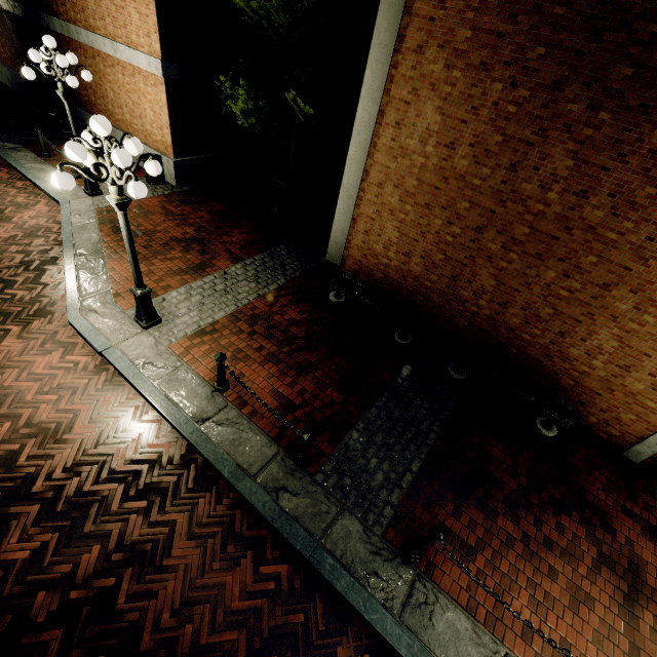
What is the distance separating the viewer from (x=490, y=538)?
197 inches

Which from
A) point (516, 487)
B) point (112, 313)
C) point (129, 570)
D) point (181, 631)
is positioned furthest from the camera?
point (112, 313)

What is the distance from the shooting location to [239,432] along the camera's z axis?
544 centimetres

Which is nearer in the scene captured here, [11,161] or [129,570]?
[129,570]

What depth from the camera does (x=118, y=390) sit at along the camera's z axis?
18.8 ft

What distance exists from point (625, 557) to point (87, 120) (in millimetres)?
20148

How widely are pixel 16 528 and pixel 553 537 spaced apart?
760 cm

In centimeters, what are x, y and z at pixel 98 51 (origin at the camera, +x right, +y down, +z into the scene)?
(-759, -911, 1082)

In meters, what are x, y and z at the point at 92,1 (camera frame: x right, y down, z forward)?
(-7.08, -9.82, 9.87)

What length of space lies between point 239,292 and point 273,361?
232 centimetres

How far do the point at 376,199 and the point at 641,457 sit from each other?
752cm

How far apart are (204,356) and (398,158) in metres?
5.58

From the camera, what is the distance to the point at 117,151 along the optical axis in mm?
4344

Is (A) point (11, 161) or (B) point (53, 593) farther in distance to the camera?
(A) point (11, 161)

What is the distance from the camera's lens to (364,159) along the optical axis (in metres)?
7.89

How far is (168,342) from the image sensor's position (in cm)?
652

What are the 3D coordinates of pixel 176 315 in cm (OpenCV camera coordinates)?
(-328, -28, 707)

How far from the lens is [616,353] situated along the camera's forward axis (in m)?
5.98

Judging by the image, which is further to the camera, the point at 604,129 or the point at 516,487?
the point at 516,487

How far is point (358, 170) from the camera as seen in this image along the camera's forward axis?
8117 millimetres

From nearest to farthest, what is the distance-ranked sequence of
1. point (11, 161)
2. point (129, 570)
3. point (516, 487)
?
1. point (129, 570)
2. point (516, 487)
3. point (11, 161)

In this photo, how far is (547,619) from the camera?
173 inches

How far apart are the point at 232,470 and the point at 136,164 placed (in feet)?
16.0
